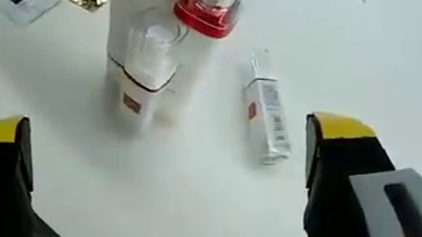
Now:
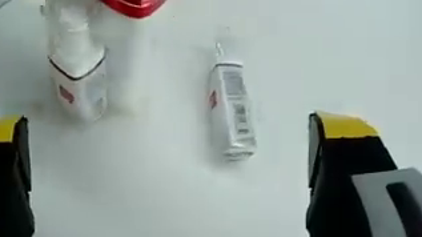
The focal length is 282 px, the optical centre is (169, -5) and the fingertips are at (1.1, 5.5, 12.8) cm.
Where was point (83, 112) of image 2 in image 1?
[144, 120]
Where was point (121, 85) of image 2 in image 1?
[182, 96]
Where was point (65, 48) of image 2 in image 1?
[147, 62]
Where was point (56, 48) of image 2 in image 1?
[133, 61]
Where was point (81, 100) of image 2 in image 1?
[148, 109]
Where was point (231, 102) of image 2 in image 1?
[270, 112]
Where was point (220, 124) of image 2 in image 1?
[259, 132]
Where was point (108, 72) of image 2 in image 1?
[175, 84]
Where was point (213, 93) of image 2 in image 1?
[252, 104]
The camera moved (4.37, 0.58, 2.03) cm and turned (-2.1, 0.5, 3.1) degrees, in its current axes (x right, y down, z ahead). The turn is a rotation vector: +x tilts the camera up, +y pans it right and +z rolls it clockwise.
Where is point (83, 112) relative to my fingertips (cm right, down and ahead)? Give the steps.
Match in image 1: (144, 120)
Lens distortion: too large to triangulate
Estimated depth ≈ 18.1 cm
Right of the camera ≈ -6.1 cm
Down from the camera ≈ 8.3 cm
Offset = (right, down, depth) − fingertips = (-6.1, 8.3, 18.1) − (1.1, 5.5, 12.8) = (-7.2, 2.8, 5.3) cm
Would closing now pinch that exact spot? no
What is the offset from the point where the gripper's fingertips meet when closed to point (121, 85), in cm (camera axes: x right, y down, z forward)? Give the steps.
Match in image 1: (182, 96)
Lens distortion: small
With the camera's turn undone = (182, 96) rotated by (2.1, -0.5, -3.1) degrees = (184, 84)
Disparity in x = 184 − 121 = 63 px
Pixels from centre = 184 − 169 = 15 px
Depth = (focal length × move right − pixels from centre × move ahead) ÷ disparity = (282 × 4.37 − 15 × 2.03) ÷ 63 = (1232.34 − 30.45) ÷ 63 = 1201.89 ÷ 63 = 19.1 cm
Right of the camera ≈ -3.3 cm
Down from the camera ≈ 6.4 cm
Offset = (right, down, depth) − fingertips = (-3.3, 6.4, 19.1) − (1.1, 5.5, 12.8) = (-4.4, 0.9, 6.3) cm
Would closing now pinch that exact spot? no
